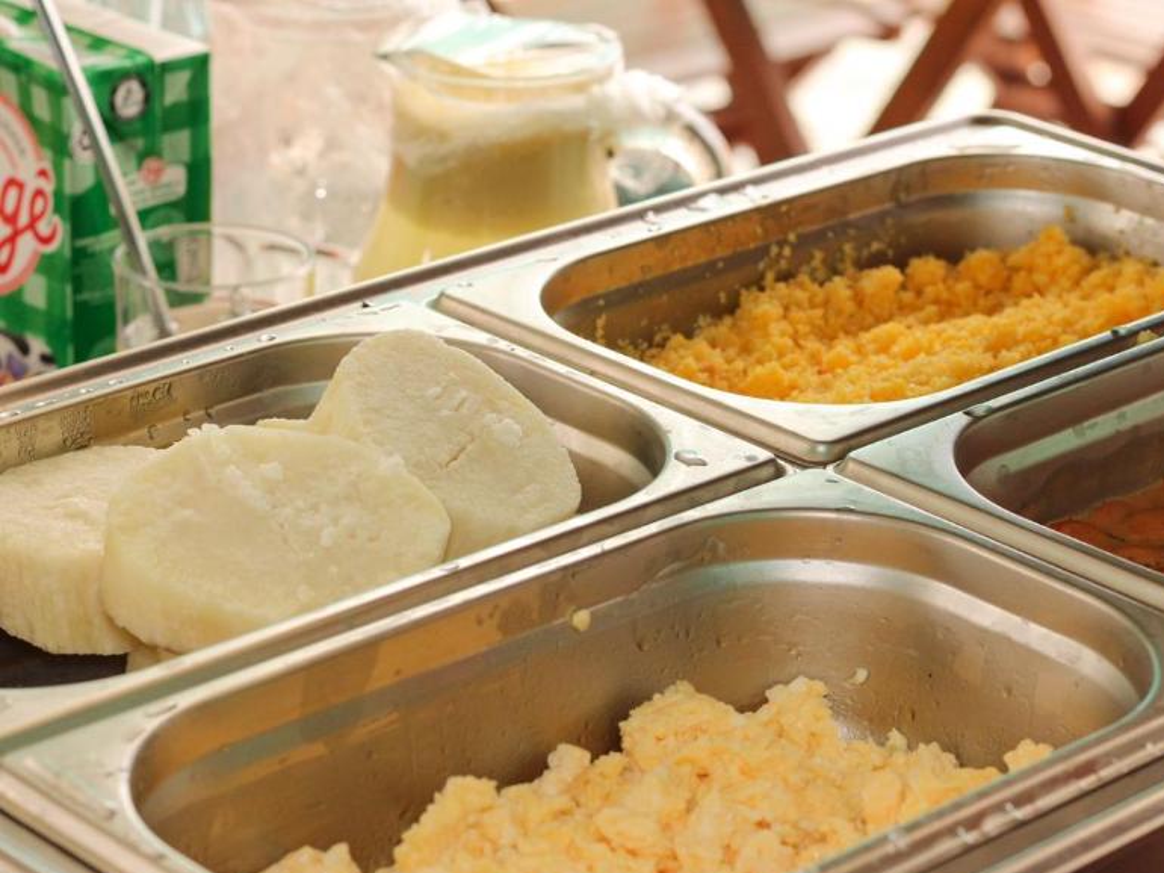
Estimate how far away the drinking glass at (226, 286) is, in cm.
140.9
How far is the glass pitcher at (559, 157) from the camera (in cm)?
143.4
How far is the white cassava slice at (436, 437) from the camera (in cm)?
120.5
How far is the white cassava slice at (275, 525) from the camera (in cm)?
114.2
